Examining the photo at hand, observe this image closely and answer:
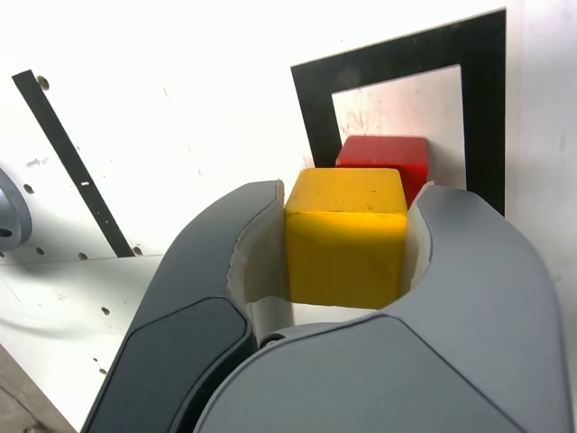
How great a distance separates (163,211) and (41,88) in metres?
0.11

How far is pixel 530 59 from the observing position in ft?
0.50

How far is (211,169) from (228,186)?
0.01 meters

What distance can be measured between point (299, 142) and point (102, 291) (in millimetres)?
250

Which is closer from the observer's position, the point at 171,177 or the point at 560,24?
the point at 560,24

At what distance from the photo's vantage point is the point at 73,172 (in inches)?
10.38

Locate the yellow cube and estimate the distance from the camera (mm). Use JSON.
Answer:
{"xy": [344, 237], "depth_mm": 112}

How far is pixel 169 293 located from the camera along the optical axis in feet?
0.25

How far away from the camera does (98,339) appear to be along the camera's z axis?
0.38 meters

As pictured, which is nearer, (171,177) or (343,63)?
(343,63)

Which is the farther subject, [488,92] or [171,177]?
[171,177]

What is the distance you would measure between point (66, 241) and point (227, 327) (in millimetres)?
301

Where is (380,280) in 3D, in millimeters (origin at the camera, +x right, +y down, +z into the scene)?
(31, 21, 116)

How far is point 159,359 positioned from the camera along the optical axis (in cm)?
6.4

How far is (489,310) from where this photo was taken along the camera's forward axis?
6.2 centimetres

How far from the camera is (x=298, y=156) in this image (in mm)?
207

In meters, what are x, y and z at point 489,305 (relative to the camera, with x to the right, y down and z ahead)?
(0.037, 0.016, 0.063)

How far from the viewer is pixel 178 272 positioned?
0.08 m
